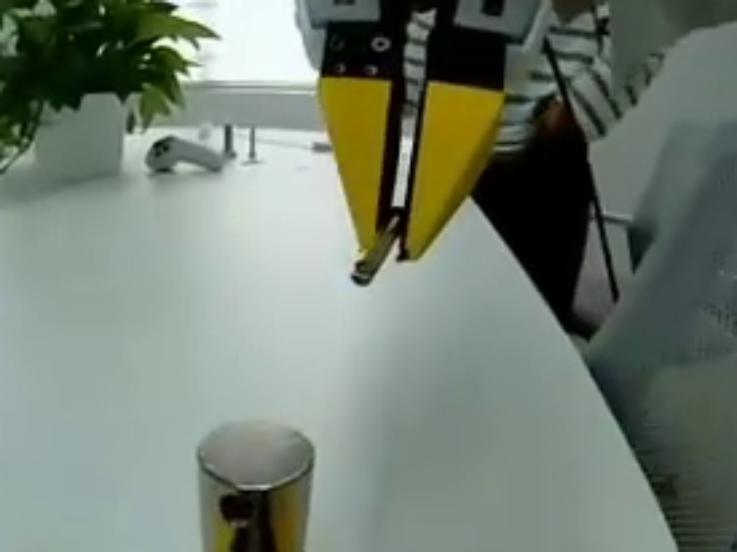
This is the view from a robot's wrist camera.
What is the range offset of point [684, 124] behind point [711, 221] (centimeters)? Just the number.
132.8
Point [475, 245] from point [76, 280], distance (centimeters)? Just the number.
34.4
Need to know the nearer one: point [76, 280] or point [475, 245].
point [76, 280]
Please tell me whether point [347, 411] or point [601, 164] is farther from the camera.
point [601, 164]
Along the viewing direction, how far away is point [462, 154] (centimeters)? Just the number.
14.0
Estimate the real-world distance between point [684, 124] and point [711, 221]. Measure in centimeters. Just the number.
165.0
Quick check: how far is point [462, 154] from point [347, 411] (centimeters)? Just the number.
12.5
